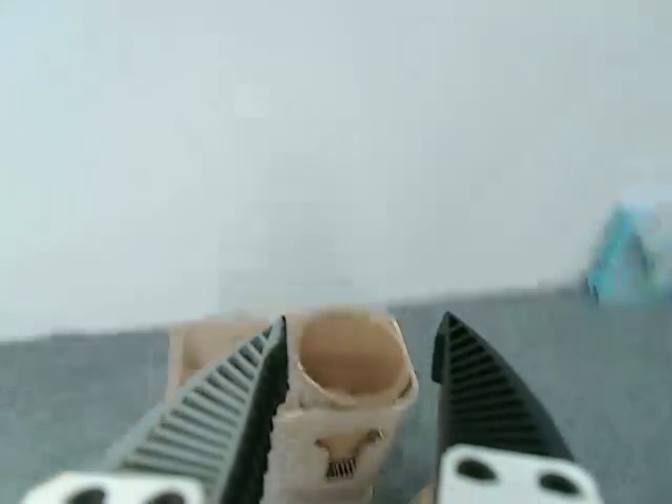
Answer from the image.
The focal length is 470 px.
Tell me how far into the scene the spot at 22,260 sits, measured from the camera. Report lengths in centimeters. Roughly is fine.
It's 44 centimeters away.
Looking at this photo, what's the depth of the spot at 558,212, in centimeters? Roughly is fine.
Close to 52 centimeters.
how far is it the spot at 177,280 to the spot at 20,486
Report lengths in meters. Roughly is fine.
That's roughly 0.21 meters.
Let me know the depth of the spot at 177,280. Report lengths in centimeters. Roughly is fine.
49 centimeters or so.
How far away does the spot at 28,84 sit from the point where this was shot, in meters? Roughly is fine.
0.34 meters or so.
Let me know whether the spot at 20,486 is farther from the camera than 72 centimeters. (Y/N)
N
